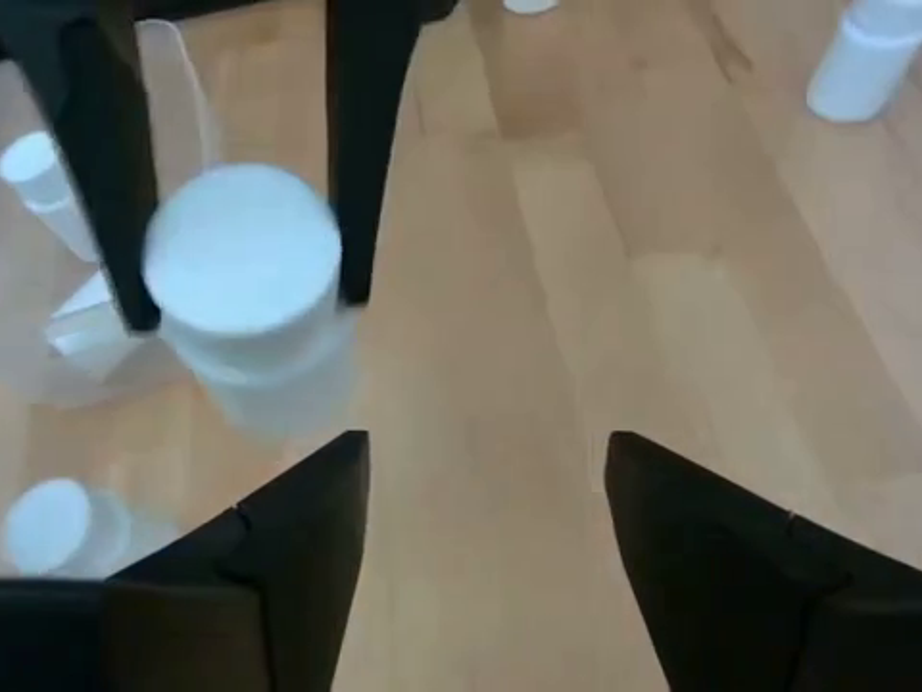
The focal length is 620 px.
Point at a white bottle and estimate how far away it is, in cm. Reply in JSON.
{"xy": [882, 35], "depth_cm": 30.6}
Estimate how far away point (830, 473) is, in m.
0.260
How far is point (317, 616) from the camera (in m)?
0.077
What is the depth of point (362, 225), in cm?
11.8
